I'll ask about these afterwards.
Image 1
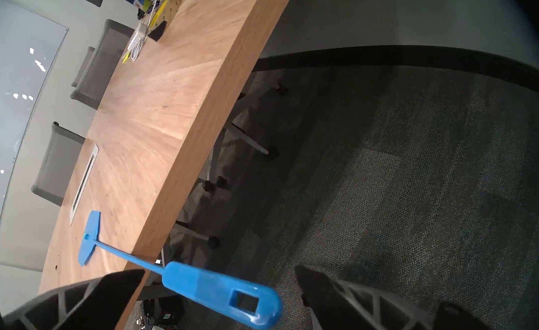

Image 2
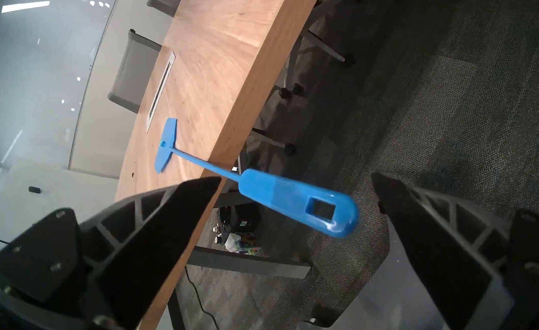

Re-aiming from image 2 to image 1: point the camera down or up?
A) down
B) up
B
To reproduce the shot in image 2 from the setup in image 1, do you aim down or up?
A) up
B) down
B
